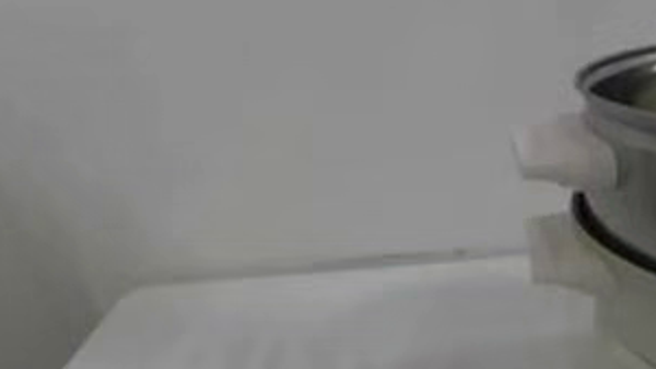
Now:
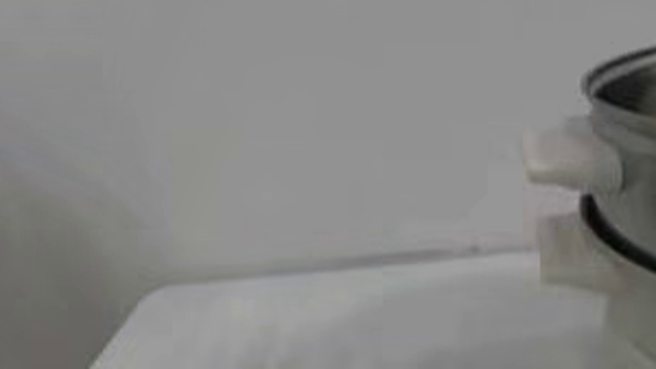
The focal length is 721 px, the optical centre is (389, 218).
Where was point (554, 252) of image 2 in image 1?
[545, 252]
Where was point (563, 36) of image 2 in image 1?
[553, 37]
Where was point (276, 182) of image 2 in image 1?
[260, 180]
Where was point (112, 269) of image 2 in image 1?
[90, 267]
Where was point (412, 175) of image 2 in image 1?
[398, 176]
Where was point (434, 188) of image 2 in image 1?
[420, 190]
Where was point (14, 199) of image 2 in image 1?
out of view
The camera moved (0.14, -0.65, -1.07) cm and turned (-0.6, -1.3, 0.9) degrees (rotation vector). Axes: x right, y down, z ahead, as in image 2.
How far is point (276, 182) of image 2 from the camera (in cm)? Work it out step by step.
Match in image 1: (260, 180)
Lens distortion: small
With the camera's turn undone = (260, 180) rotated by (0.6, 1.3, -0.9) degrees = (276, 174)
Shift in y = 174 - 182 = -8 px, too small to triangulate
Estimated depth: about 71.6 cm
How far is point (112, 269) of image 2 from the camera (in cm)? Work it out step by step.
Match in image 1: (90, 267)
Lens distortion: small
With the camera's turn undone = (90, 267) rotated by (0.6, 1.3, -0.9) degrees = (110, 264)
Shift in y = 264 - 269 = -5 px, too small to triangulate
Estimated depth: about 76.0 cm
